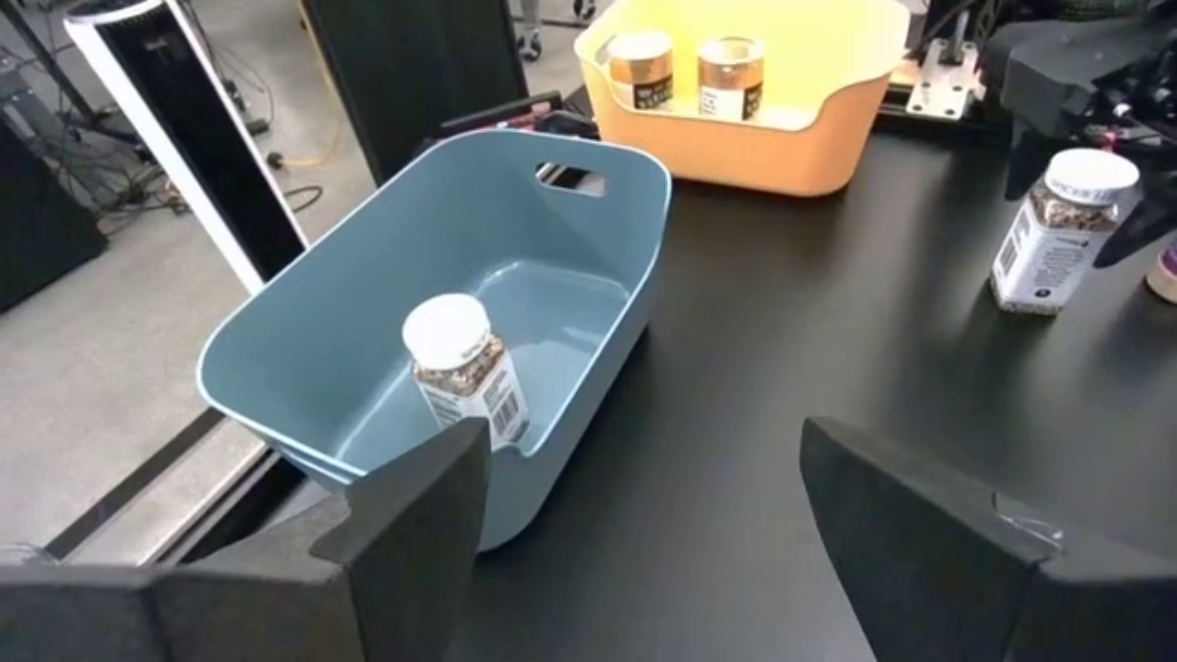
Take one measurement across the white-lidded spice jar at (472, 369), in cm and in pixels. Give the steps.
Physical span ~ 5.3 cm
Edge pixels: (423, 394), (507, 352)
Span in the image = sqrt((507 - 423)**2 + (394 - 352)**2) = 94 px
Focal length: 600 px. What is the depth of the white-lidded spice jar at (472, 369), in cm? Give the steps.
Depth = focal length * physical span / span in the image = 600 * 5.3 / 94 = 33.8 cm
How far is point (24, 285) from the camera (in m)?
2.068
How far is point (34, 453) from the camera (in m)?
1.587
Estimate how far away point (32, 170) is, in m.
1.994
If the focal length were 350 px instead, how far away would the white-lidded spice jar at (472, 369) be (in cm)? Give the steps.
Depth = focal length * physical span / span in the image = 350 * 5.3 / 94 = 19.7 cm
